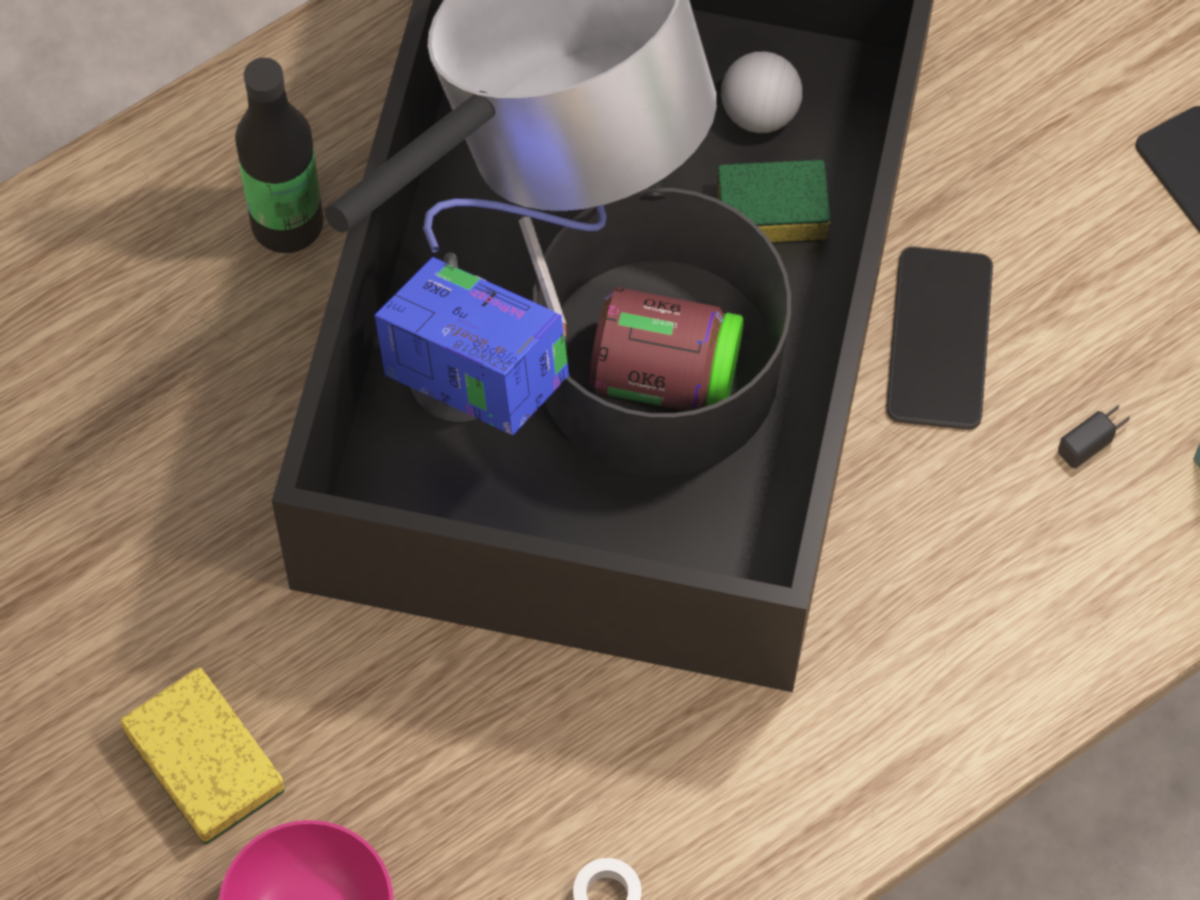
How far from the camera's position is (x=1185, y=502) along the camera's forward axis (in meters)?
2.651

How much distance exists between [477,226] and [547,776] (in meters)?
0.478

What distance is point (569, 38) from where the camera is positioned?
104.88 inches

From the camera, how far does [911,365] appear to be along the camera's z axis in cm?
269.1

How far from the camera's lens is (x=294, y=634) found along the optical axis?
8.526 ft

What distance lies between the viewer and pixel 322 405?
2.515m

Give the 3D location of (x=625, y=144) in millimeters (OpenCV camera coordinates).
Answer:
(19, -228, 2504)

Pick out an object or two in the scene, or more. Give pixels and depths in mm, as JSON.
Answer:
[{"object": "sponge", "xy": [779, 197], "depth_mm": 2721}, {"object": "pencil", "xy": [540, 266], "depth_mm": 2592}]

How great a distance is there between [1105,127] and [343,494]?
710mm

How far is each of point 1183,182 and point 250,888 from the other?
959 mm

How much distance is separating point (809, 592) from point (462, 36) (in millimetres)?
525

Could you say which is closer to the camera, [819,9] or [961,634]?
[961,634]

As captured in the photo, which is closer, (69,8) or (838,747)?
(838,747)

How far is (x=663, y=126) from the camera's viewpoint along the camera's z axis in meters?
2.515

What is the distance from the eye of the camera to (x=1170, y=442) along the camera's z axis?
2.673 m

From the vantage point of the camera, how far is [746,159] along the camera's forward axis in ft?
9.107

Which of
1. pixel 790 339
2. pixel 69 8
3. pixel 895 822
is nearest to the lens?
pixel 895 822

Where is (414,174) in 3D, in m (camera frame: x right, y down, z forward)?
(-0.135, -0.200, 2.431)
